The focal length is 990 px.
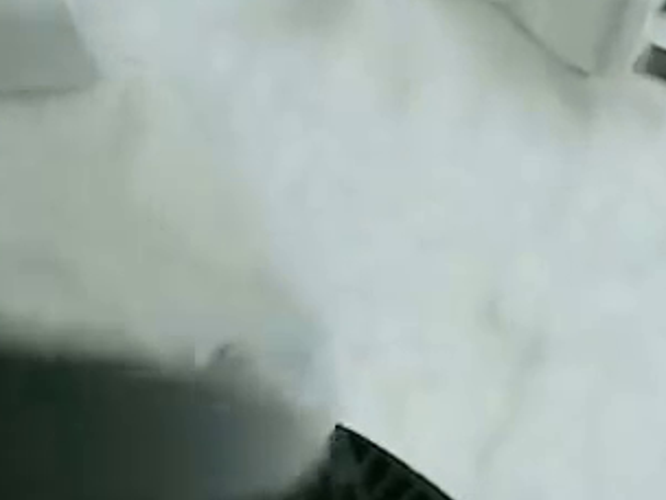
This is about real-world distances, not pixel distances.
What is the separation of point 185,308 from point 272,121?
0.117 ft

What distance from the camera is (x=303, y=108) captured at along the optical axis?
0.172 m

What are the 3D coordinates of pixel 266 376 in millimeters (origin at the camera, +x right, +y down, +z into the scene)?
(-11, 20, 159)

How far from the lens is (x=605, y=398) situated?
0.159 metres

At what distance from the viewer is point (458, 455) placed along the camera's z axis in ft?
0.510

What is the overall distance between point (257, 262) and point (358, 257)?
0.055 ft

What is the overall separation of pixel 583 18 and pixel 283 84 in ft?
0.163

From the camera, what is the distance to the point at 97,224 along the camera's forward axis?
0.541ft

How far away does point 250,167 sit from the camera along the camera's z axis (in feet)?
0.554

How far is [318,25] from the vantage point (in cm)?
17.6

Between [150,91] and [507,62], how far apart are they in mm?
61

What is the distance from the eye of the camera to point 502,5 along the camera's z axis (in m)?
0.176

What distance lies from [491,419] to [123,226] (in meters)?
0.068

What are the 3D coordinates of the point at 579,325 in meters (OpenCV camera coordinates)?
(0.040, 0.012, 0.162)

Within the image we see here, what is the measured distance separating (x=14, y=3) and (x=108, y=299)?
47 millimetres

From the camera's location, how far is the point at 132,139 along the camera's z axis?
0.169 m

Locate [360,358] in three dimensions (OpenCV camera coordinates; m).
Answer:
(0.004, 0.018, 0.160)

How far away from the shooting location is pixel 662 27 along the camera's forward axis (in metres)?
0.172
